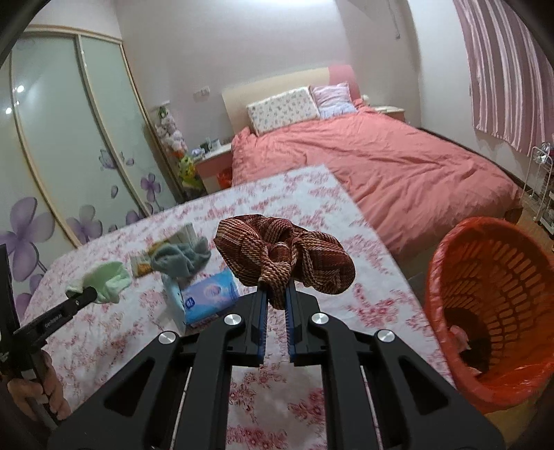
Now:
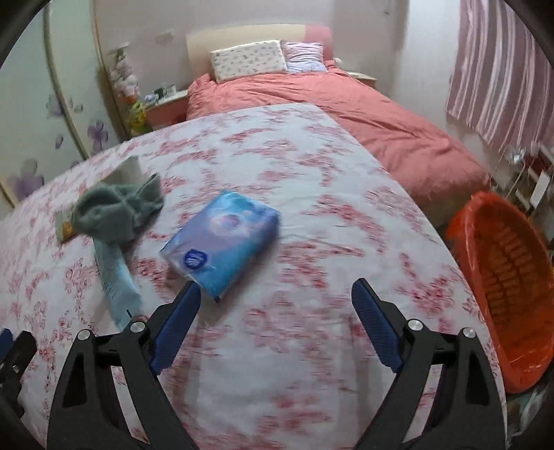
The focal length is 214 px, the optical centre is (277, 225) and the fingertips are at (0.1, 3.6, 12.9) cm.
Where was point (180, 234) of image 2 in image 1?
[221, 274]
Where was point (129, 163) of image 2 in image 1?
[186, 229]
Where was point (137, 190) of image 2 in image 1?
[191, 247]
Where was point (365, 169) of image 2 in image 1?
[347, 222]
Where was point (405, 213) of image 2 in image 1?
[369, 254]
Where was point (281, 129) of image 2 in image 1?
[293, 195]
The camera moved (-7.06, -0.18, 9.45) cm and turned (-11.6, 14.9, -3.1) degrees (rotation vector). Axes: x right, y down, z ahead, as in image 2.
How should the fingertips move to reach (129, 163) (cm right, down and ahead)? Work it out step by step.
Match in image 1: (186, 229)
Lens distortion: too large to triangulate
Estimated depth ~ 17.5 cm
Right of the camera ~ -15.2 cm
Down from the camera ~ -6.3 cm
Offset = (right, down, depth) - fingertips = (-15.2, -6.3, 17.5) - (0.1, 3.6, 12.9) = (-15.3, -9.9, 4.6) cm
Between the fingers? no
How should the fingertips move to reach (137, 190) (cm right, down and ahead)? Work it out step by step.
Match in image 1: (191, 247)
Lens distortion: too large to triangulate
Estimated depth ~ 16.4 cm
Right of the camera ~ -12.8 cm
Down from the camera ~ -3.1 cm
Offset = (right, down, depth) - fingertips = (-12.8, -3.1, 16.4) - (0.1, 3.6, 12.9) = (-12.9, -6.7, 3.5) cm
Between the fingers? no
